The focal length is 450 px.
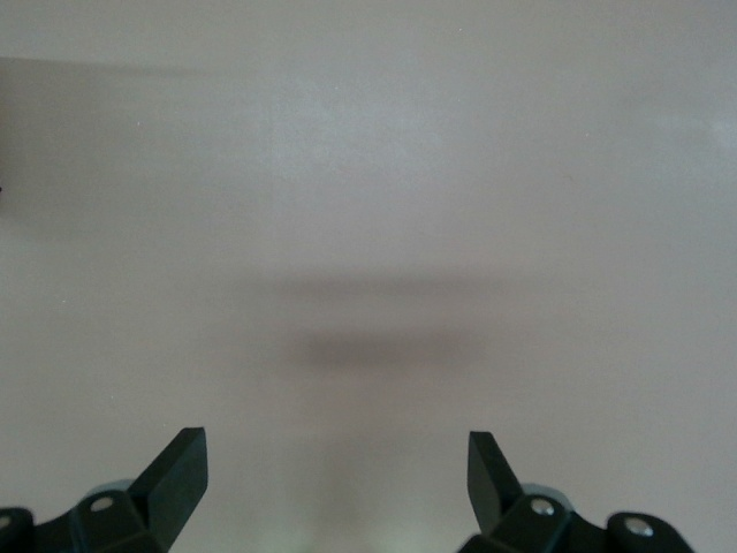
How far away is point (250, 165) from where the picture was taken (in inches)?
21.59

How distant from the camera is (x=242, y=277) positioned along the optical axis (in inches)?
22.54

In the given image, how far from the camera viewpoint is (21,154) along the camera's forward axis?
539 mm

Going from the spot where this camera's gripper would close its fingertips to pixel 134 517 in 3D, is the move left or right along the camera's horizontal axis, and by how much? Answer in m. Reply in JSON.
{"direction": "left", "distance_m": 0.044}

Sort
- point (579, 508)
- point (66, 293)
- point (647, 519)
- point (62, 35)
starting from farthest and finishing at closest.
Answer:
point (579, 508) > point (66, 293) > point (62, 35) > point (647, 519)

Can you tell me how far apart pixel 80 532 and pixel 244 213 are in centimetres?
49.3

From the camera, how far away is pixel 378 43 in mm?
528

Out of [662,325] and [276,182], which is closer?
[276,182]

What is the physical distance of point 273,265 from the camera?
0.571 m

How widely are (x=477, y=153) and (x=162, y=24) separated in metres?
0.404

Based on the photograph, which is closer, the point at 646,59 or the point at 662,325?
the point at 646,59

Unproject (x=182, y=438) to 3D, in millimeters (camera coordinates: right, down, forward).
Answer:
(-59, 50, 138)

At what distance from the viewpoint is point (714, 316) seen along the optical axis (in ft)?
1.969

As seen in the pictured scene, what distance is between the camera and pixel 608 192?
567 mm

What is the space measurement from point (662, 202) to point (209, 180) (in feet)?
1.898

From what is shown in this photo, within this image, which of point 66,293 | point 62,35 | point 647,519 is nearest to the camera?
point 647,519

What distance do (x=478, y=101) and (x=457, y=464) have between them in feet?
1.598

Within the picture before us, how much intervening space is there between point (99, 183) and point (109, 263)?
0.099 m

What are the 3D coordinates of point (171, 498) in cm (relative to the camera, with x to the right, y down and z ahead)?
(-5.6, 6.1, 12.3)

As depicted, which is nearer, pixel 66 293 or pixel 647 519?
pixel 647 519

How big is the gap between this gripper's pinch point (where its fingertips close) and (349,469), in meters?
0.506

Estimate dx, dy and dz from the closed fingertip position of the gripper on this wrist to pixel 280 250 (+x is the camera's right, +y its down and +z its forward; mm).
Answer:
(-105, -95, 404)

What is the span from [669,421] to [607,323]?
0.586ft

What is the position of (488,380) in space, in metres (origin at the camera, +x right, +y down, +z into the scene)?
(0.160, 0.140, 0.607)

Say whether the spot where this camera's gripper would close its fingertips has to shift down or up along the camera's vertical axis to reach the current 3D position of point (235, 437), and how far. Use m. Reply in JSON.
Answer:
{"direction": "down", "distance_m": 0.159}

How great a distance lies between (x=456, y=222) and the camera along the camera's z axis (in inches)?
22.38

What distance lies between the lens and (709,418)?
627mm
